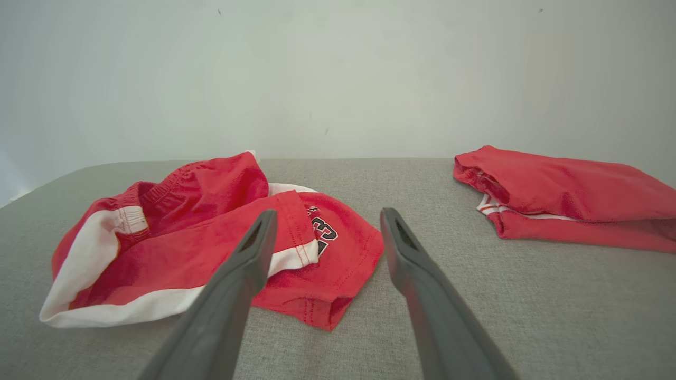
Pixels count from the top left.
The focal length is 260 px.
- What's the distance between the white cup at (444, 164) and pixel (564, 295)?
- I can't answer that: there isn't a white cup in the photo.
- Find a folded garment and give the pixel.
- (565, 195)
- Tell me how far into the scene pixel (582, 89) sits, measured from the camera.
- 0.442 m from the camera.
- What's the camera depth reading for pixel (301, 104)?
- 0.547 m.
